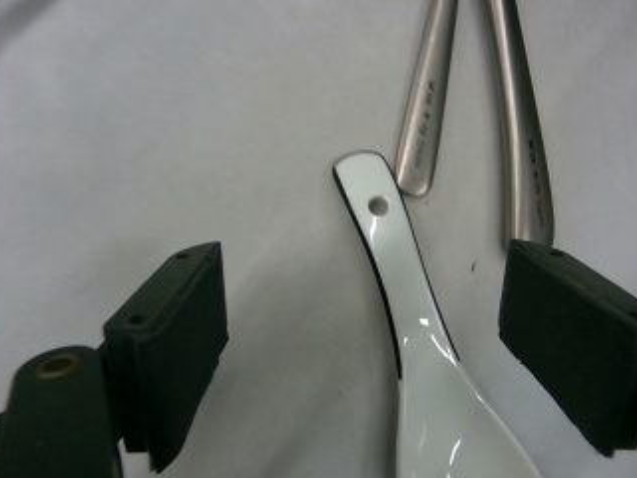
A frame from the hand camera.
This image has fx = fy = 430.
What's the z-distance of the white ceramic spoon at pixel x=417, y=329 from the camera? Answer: Estimated at 12.1 centimeters.
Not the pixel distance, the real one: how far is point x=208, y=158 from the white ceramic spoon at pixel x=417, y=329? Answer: Roughly 8.0 centimeters in a straight line.
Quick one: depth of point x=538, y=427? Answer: Depth: 13.5 centimeters.
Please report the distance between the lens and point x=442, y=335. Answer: Around 12.2 centimeters.
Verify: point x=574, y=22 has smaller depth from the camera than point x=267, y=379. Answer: No.
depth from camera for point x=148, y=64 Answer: 13.4 centimeters or so.
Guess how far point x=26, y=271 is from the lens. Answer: The depth is 12.3 centimeters.
